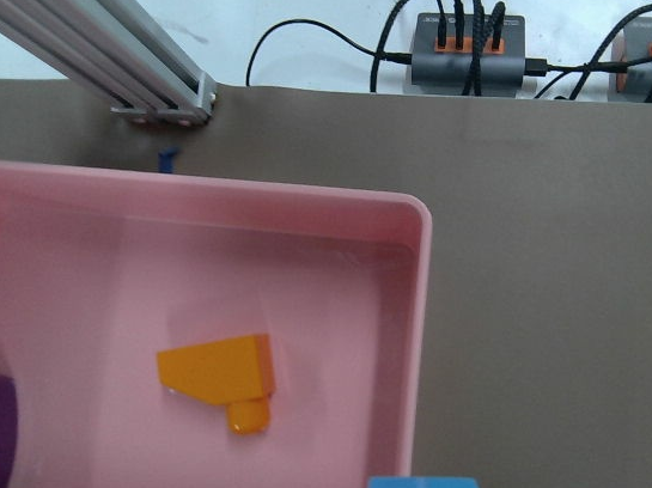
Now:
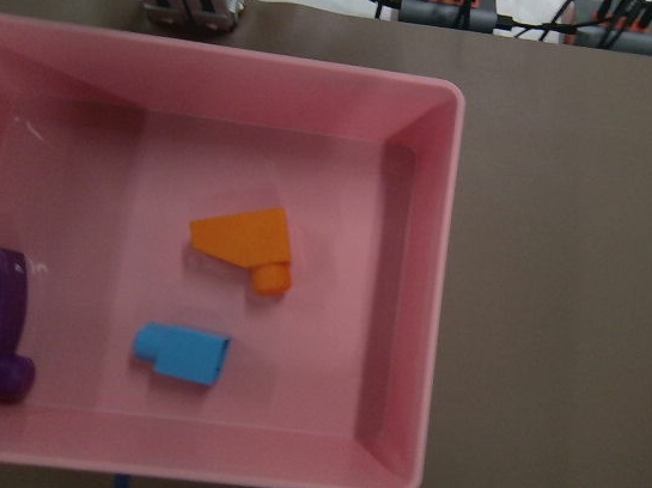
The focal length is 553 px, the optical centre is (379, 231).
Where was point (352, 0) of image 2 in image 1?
[360, 57]
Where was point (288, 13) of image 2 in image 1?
[269, 98]
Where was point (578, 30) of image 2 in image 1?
[629, 69]
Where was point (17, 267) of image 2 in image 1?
[5, 397]
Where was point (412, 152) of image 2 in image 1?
[410, 250]
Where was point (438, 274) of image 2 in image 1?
[405, 448]
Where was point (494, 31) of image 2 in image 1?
[524, 80]
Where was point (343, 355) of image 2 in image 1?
out of view
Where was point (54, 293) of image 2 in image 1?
[38, 423]
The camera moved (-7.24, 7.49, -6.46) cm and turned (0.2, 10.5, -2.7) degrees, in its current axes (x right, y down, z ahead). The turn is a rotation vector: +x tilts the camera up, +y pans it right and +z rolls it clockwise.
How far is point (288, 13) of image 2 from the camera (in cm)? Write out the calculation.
In image 1: (269, 98)
Lens distortion: small
With the camera's turn undone = (269, 98) rotated by (-0.2, -10.5, 2.7) degrees = (165, 85)
Parallax in x = 165 − 288 = -123 px
Pixels from centre = 165 − 379 = -214 px
Depth = (focal length × move right − pixels from centre × move ahead) ÷ parallax = (553 × (-7.24) − (-214) × (-6.46)) ÷ (-123) = (-4003.72 − 1382.44) ÷ (-123) = -5386.16 ÷ (-123) = 43.8 cm
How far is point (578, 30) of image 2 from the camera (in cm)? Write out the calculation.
In image 1: (629, 69)
Lens distortion: small
With the camera's turn undone = (629, 69) rotated by (-0.2, -10.5, 2.7) degrees = (522, 90)
Parallax in y = 90 − 30 = 60 px
Pixels from centre = 90 − 231 = -141 px
Depth = (focal length × move down − pixels from centre × move ahead) ÷ parallax = (553 × 7.49 − (-141) × (-6.46)) ÷ 60 = (4141.97 − 910.86) ÷ 60 = 3231.11 ÷ 60 = 53.9 cm
